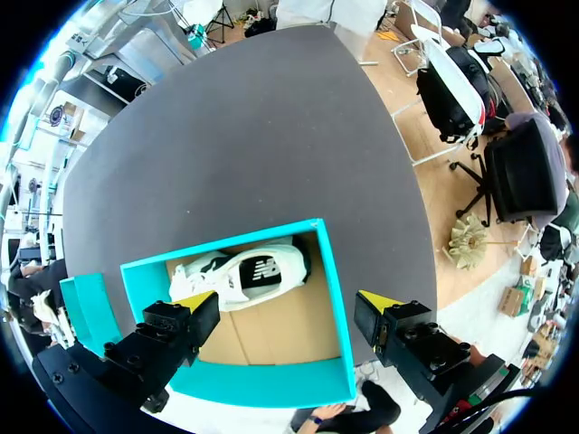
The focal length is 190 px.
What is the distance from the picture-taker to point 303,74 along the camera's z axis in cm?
37.4

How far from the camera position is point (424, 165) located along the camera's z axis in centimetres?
100.4

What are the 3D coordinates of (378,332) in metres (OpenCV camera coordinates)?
(0.045, 0.055, 0.076)

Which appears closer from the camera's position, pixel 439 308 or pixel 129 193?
pixel 129 193

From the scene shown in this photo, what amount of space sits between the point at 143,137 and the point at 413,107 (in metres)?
1.646

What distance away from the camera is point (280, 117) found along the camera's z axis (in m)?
0.374

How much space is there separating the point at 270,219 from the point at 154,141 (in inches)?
16.74

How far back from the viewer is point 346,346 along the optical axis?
199mm

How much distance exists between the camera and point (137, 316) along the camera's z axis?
251 millimetres

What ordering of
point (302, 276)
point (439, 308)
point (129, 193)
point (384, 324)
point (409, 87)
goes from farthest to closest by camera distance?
point (409, 87) > point (439, 308) > point (129, 193) > point (302, 276) > point (384, 324)

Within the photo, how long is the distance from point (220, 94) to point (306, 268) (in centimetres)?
46.8

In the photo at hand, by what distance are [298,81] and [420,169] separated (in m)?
1.055

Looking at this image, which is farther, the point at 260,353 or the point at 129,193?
the point at 129,193

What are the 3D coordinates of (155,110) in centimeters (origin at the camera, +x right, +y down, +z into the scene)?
(-43.0, -35.9, 43.1)

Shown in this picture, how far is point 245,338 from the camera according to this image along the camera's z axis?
0.352 metres

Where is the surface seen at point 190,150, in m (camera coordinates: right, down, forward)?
(-0.236, -0.172, 0.398)

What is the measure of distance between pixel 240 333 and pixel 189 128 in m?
0.505

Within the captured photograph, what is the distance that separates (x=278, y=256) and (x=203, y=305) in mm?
171

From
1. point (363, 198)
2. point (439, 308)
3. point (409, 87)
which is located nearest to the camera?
point (363, 198)

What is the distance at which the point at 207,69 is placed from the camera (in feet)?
1.359

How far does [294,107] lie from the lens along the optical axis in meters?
0.371

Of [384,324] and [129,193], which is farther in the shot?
[129,193]

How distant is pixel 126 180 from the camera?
42.9cm
